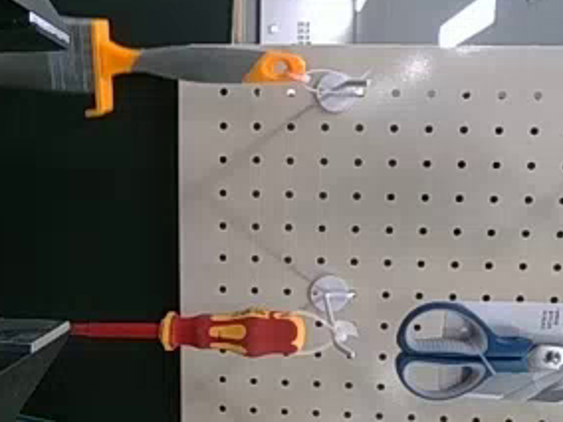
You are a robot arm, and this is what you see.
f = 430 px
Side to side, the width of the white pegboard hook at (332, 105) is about 4.9 cm.
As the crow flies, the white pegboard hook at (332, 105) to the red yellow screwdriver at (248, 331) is 19.2 cm.
